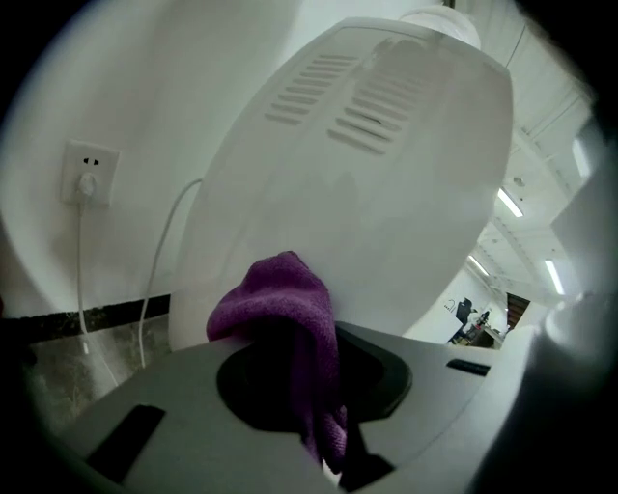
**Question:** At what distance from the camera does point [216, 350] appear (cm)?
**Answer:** 5.8 cm.

